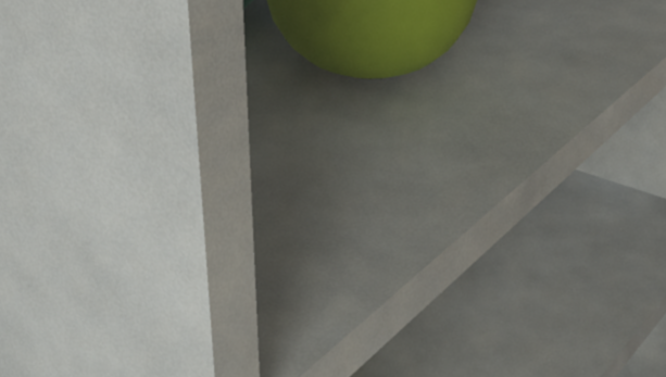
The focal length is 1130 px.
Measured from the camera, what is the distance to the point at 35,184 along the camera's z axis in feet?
0.85

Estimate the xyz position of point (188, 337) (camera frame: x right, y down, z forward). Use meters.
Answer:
(-0.032, 0.033, 0.249)

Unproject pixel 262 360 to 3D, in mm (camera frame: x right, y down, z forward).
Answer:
(-18, 44, 288)

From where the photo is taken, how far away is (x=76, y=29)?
226 millimetres

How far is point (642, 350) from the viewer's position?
70.4 cm

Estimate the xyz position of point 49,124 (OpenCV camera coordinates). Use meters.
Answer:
(-0.062, -0.014, 0.246)

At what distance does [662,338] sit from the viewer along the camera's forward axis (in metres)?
0.69

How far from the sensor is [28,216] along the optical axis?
267 mm

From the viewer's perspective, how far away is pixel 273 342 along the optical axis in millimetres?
294

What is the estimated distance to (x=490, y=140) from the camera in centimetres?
38.8

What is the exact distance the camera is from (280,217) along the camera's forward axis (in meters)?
0.34

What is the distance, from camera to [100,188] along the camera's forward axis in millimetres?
245

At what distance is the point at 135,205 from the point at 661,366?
1.750 feet
